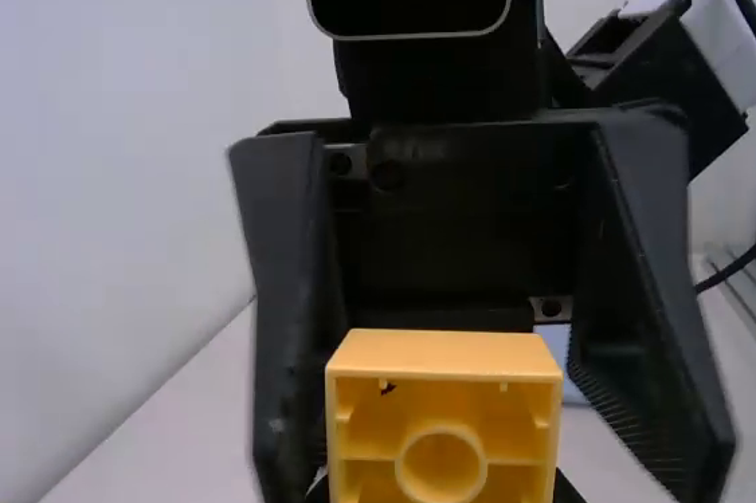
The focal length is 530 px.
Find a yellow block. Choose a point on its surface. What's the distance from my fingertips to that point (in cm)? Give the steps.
Where the fingertips would meet: pixel (438, 501), depth ≈ 9.5 cm
Yellow block: pixel (443, 419), depth ≈ 7.6 cm
Ahead = object depth - fingertip depth = 7.6 - 9.5 = -1.9 cm
Right of the fingertips ≈ 0.1 cm
Down from the fingertips ≈ -1.9 cm
Total distance = √(ahead² + right² + down²) = √((-1.9)² + 0.1² + (-1.9)²) = 2.7 cm
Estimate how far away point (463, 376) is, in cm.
7.2
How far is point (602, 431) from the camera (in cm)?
49.4
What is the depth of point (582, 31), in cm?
74.8
